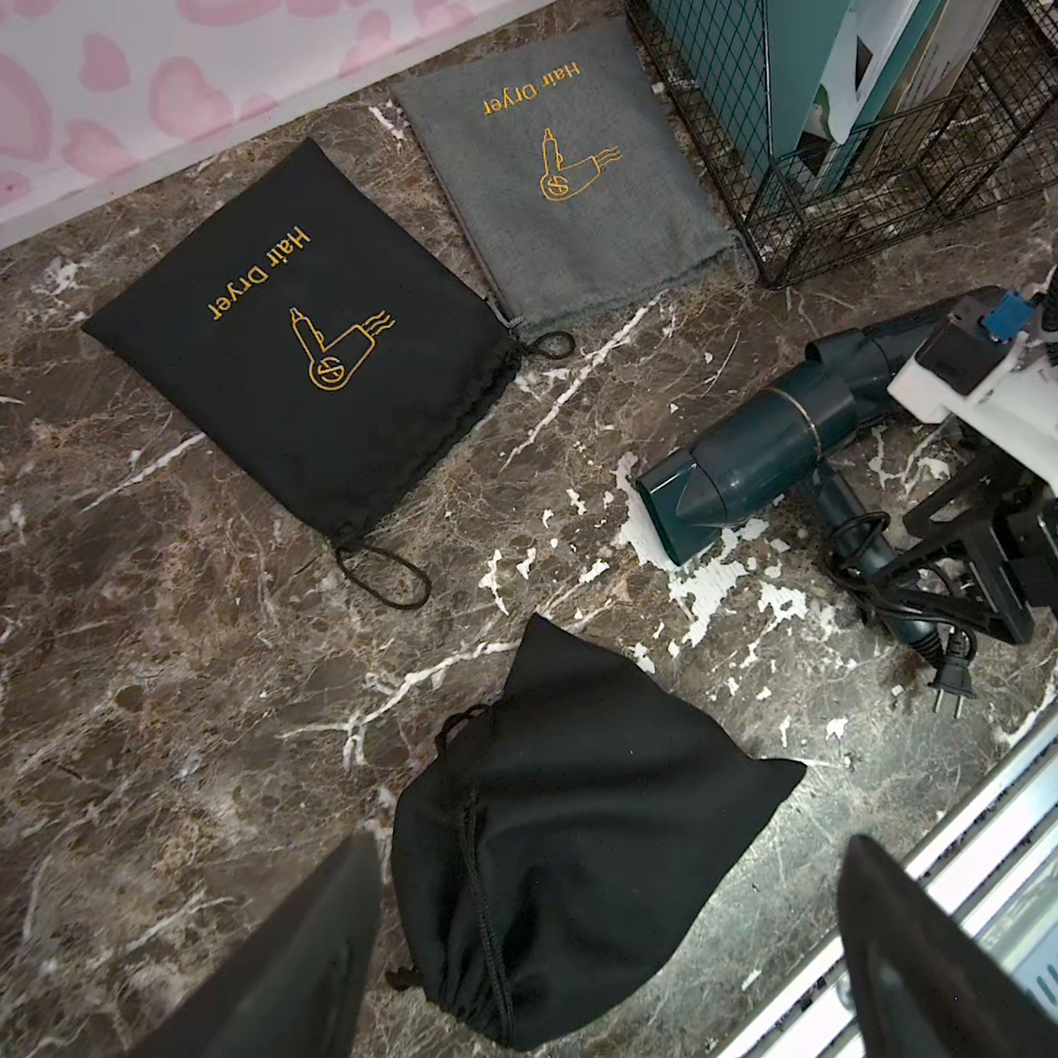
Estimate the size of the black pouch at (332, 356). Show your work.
Actual size ≈ 24.1 cm
Endpoints: (194, 232), (441, 455)
Size in pixels = √((441 − 194)² + (455 − 232)²) = 333 px
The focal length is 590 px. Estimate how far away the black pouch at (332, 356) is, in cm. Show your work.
Distance = focal length × actual size / size in pixels = 590 × 24.1 / 333 = 42.7 cm
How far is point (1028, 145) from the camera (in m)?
0.568
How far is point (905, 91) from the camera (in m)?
0.440
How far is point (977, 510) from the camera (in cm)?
28.5
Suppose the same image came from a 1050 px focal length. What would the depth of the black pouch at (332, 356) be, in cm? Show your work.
Distance = focal length × actual size / size in pixels = 1050 × 24.1 / 333 = 76.0 cm
